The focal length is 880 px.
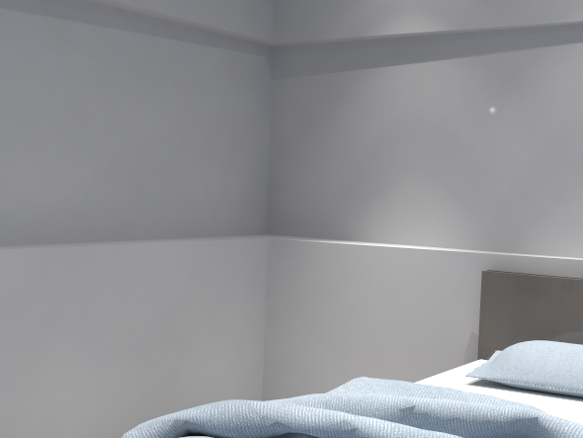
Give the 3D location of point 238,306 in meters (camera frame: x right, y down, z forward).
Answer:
(-0.27, 0.46, 4.62)

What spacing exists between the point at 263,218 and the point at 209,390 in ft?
3.55

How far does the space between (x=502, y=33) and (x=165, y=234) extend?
1.96 meters

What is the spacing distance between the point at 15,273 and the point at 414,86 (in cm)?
219

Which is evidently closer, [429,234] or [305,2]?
[429,234]

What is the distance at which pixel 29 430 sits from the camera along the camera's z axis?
12.1ft

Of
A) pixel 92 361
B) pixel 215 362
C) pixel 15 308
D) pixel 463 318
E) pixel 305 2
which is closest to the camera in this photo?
pixel 15 308

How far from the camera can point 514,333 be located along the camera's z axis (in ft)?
13.1

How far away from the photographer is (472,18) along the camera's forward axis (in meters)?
4.26

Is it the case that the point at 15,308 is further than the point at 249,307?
No

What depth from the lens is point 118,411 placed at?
4036 millimetres

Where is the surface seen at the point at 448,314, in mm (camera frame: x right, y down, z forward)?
(763, 465, 4279)

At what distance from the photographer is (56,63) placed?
12.6 feet

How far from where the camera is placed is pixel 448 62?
4427 mm

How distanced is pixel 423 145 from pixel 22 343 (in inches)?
85.4

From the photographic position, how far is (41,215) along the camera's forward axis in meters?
3.84

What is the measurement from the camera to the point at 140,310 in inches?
162

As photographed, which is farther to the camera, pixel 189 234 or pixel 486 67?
pixel 189 234

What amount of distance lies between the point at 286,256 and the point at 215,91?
0.96m

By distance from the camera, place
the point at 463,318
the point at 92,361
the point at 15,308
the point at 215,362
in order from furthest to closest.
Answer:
the point at 215,362
the point at 463,318
the point at 92,361
the point at 15,308

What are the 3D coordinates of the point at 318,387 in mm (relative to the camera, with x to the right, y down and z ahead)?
(144, 872, 4636)

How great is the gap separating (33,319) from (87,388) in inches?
17.1

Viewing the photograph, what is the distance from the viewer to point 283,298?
15.5ft
